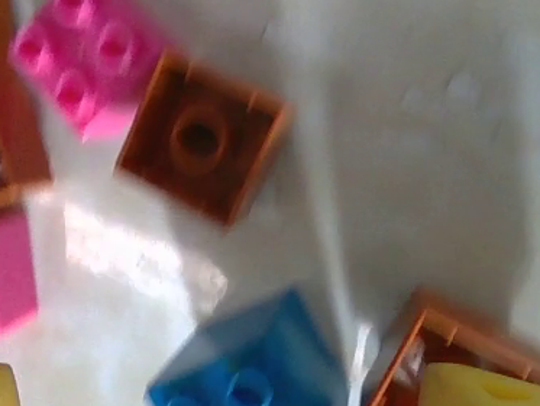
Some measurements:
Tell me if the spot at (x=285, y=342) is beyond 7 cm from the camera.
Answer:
Yes.
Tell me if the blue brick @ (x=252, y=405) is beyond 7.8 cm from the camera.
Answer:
Yes.
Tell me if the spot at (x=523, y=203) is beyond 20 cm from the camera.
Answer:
No.
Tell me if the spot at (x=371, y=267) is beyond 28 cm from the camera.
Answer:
No.
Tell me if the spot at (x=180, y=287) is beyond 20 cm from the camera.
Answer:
No.
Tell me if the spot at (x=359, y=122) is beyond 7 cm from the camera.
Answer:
Yes.
